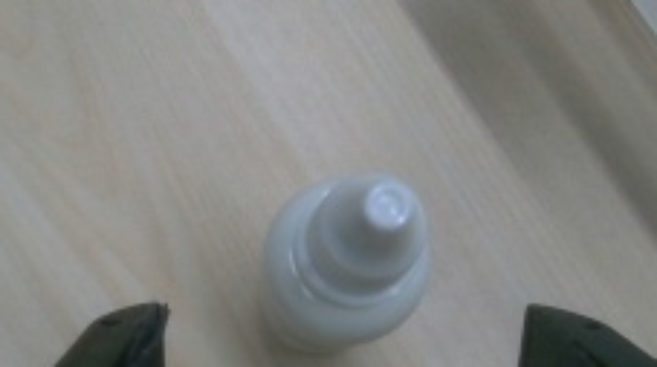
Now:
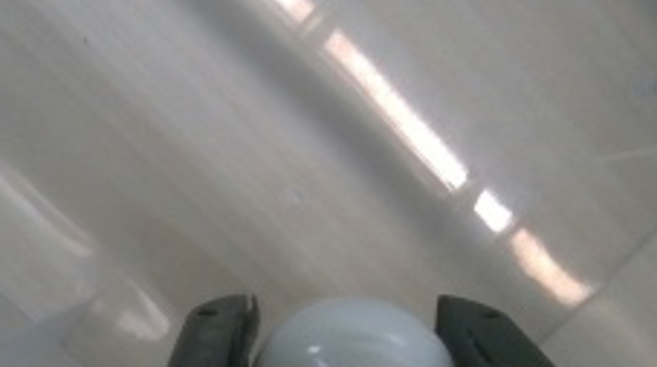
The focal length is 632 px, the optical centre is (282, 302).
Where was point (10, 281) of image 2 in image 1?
out of view
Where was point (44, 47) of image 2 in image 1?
out of view
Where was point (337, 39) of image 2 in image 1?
out of view
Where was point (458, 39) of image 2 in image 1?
out of view
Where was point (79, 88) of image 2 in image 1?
out of view
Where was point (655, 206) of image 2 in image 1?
out of view
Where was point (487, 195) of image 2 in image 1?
out of view
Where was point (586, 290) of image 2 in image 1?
out of view
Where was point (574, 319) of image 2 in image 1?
out of view
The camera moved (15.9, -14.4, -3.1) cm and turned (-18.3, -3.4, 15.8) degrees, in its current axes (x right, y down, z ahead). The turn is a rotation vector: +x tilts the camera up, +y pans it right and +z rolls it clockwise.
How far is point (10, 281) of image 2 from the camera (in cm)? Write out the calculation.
Match in image 1: out of view, so can't triangulate
Estimated depth ≈ 16.4 cm
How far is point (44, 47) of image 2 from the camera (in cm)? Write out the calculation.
Match in image 1: out of view, so can't triangulate
Estimated depth ≈ 15.3 cm
